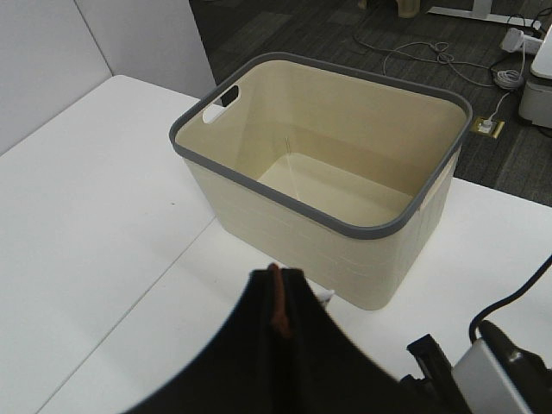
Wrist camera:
Estimate depth: the spot at x=501, y=37.
Answer: 235.2 centimetres
Depth ordering question: the spot at x=314, y=313 in front of the spot at x=359, y=192 relative to the camera? Write 1 for yes and 0 for no.
Answer: 1
Say the depth of the spot at x=45, y=81.
Answer: 107.7 centimetres
Relative to the camera, is the spot at x=400, y=46 farther off than the spot at x=89, y=29? Write 1 for yes and 0 for no.
Answer: 1
How far into the scene is the spot at x=121, y=379, counting from the camera?
Answer: 59.3 centimetres
